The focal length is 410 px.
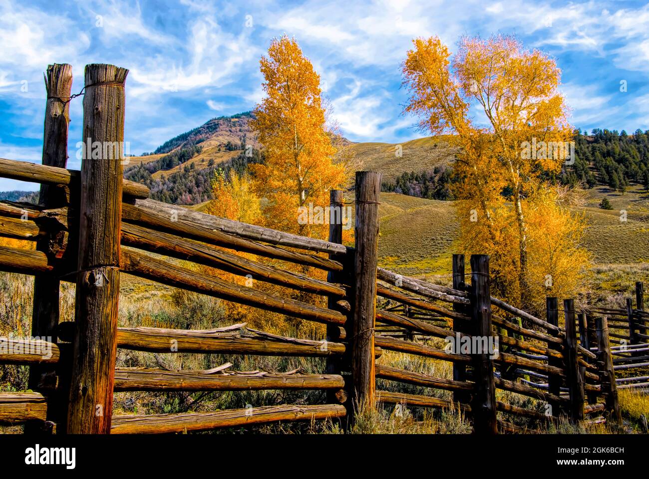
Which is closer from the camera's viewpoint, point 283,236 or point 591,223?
point 283,236

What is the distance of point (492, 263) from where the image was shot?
18172 mm

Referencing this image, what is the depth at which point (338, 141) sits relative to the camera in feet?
52.7

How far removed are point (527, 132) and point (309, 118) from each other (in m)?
10.1

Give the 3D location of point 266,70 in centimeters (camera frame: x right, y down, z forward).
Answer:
(-212, -616, 1501)

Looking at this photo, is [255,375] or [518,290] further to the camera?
[518,290]

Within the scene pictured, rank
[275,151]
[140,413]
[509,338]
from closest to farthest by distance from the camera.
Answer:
[140,413] → [509,338] → [275,151]

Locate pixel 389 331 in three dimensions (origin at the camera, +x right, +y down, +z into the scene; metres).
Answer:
(2.26, 3.23, 14.45)

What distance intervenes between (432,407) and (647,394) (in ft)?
23.5

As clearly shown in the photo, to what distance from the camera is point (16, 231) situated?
2.14m

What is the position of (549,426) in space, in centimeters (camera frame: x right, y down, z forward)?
(297, 247, 545)

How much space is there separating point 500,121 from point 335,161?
7.78 m

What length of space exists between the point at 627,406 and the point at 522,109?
1422 cm

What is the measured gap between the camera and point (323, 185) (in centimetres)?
1450

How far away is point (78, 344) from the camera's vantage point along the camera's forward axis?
220 cm

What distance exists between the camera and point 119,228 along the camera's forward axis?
2.31 meters

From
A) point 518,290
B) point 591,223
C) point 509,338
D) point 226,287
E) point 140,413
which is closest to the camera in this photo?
point 226,287

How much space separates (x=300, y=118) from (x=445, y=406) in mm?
11705

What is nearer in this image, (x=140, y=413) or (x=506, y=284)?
(x=140, y=413)

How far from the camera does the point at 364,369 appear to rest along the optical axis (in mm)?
3559

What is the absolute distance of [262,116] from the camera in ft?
48.5

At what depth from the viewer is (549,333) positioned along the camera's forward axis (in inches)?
232

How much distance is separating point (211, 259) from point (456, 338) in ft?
9.69
